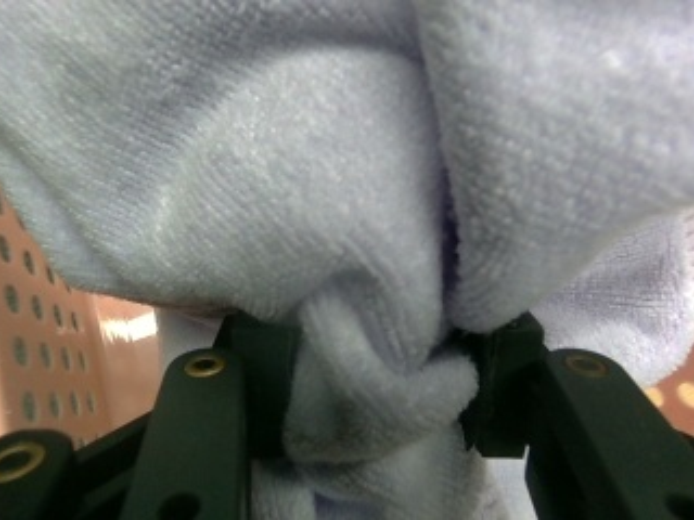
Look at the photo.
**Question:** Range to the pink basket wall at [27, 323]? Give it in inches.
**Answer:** 5

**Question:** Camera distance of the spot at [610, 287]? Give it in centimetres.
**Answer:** 9

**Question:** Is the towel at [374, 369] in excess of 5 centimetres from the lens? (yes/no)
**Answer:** Yes

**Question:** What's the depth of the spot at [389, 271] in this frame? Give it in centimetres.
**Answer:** 6

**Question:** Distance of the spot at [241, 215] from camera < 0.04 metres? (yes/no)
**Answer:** No

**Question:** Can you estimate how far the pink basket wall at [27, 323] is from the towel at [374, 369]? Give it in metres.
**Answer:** 0.12

